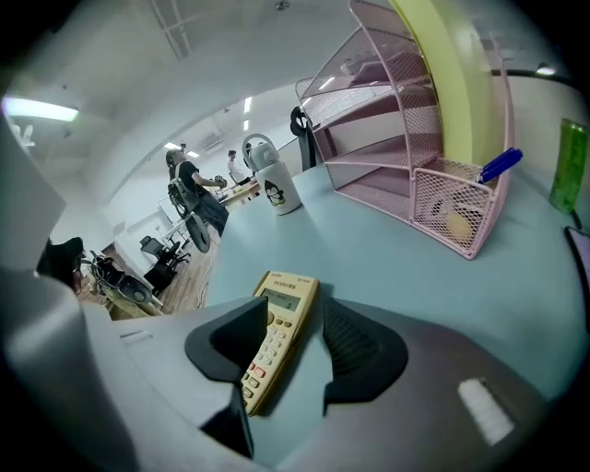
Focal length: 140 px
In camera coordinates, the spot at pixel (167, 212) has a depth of 349.4 cm.
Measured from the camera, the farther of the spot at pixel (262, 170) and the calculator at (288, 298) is the spot at pixel (262, 170).
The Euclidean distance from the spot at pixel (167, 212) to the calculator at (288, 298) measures 535.7 cm.
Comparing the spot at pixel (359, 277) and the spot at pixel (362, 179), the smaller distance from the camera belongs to the spot at pixel (359, 277).
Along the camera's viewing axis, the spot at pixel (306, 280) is 14.8 cm out.
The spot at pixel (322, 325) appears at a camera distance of 11.7 cm.
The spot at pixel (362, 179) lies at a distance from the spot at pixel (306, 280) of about 32.5 cm.
